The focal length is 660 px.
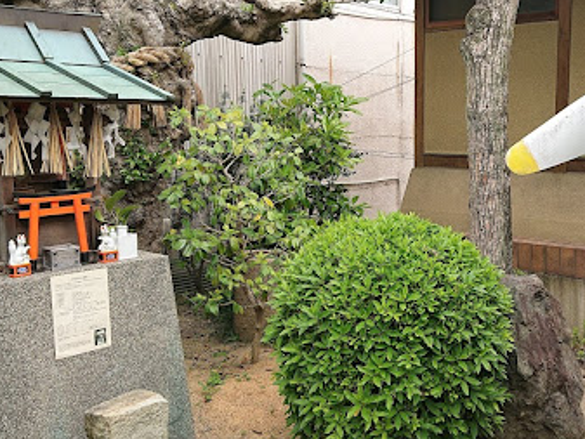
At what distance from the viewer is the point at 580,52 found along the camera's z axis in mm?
6716

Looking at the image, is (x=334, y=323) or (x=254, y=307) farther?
(x=254, y=307)

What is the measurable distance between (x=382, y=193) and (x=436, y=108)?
5756 mm

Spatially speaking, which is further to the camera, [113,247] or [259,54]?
[259,54]

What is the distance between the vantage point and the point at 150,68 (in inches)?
232

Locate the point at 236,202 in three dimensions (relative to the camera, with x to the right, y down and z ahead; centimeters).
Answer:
(-46, -15, 580)

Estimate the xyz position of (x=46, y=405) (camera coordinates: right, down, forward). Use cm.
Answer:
(-125, 95, 370)

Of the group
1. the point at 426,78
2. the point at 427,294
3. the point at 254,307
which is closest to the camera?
the point at 427,294

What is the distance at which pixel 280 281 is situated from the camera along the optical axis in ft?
14.2

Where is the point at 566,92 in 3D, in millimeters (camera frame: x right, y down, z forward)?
(2977, -1378, 6800)

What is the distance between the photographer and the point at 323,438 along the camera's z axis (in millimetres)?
3916

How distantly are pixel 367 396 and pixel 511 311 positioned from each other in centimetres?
107

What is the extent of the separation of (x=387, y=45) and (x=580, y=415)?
10846 millimetres

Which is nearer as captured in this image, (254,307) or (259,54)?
(254,307)

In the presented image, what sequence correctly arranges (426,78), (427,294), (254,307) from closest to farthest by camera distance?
(427,294)
(254,307)
(426,78)

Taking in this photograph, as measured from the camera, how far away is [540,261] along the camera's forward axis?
244 inches

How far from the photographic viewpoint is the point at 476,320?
3800 millimetres

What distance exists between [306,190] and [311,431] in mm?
3176

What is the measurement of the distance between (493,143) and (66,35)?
327 centimetres

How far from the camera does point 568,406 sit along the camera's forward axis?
427cm

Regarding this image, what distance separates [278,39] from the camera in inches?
290

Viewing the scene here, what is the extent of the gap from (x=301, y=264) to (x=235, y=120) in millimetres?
1979

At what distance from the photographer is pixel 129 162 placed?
623 centimetres
